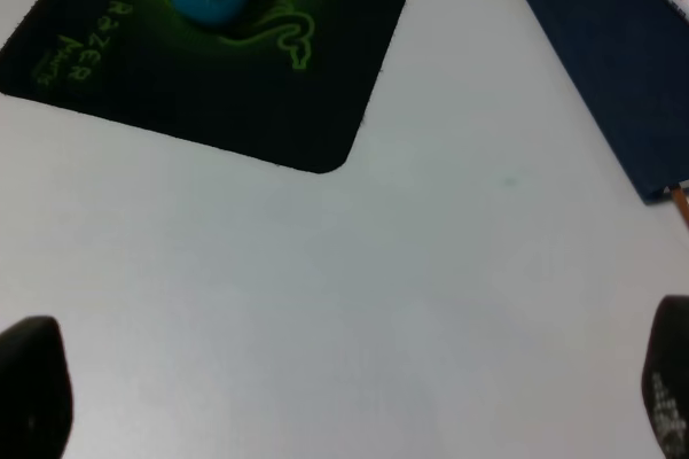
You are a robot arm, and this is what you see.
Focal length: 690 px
the navy notebook offset left or right (cm; count right as positive) = +17.9
measured depth of the navy notebook (cm) = 43.6
